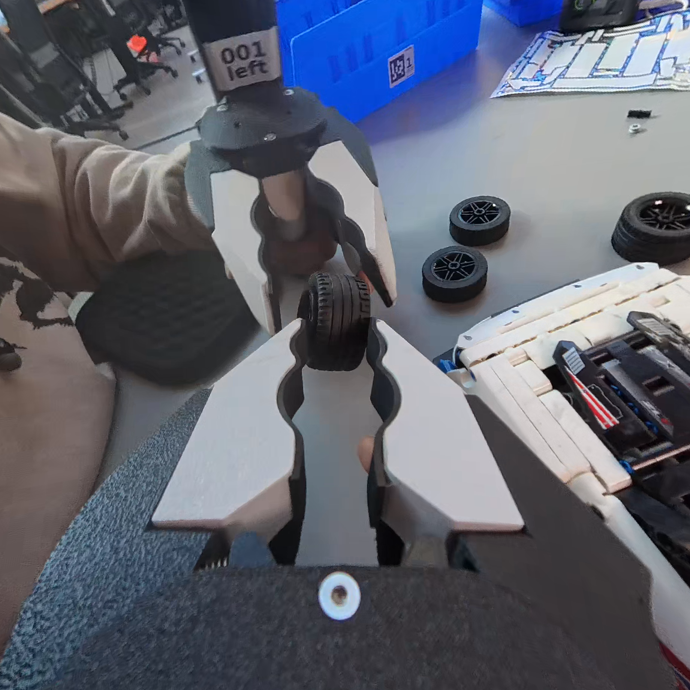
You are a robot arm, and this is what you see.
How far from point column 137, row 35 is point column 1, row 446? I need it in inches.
216.2
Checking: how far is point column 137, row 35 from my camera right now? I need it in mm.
3902
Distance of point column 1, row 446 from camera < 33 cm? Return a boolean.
True
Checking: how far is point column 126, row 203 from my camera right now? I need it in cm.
30.2
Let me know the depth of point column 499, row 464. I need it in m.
0.073
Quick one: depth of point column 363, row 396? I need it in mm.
212
